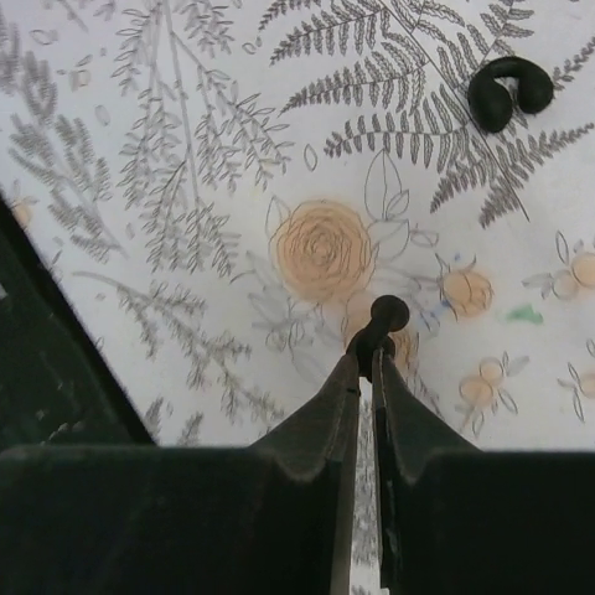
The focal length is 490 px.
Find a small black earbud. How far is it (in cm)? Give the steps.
Position in the image: (490, 102)
Endpoints: (472, 108), (545, 72)
Span in the image = √((545 - 472)² + (108 - 72)²) = 81 px
Real span ≈ 2.6 cm
Distance from the camera = focal length × real span / span in the image = 490 × 2.6 / 81 = 15.7 cm
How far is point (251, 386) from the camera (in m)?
0.206
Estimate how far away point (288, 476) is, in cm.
4.0
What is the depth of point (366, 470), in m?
0.204
